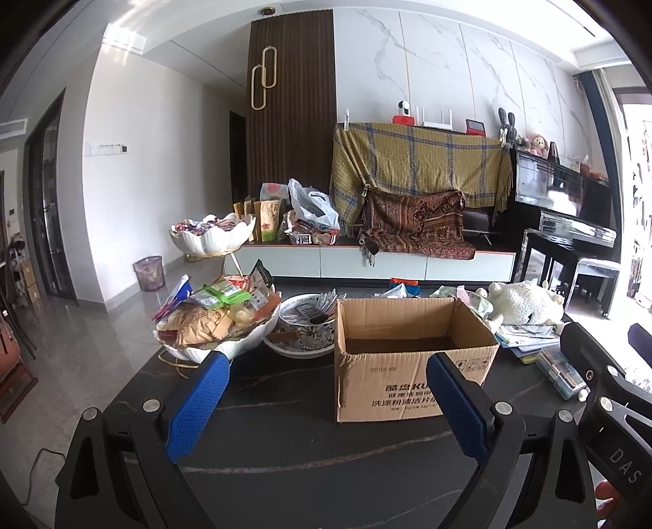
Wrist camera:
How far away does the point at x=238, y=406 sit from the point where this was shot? About 386 mm.
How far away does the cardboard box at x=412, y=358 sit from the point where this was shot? About 293 mm.
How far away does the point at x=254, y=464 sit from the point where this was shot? About 281 mm.
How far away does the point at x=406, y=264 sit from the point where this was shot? About 1446 mm.
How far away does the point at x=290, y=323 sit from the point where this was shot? About 535 mm.
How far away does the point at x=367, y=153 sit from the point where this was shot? About 1428 mm.
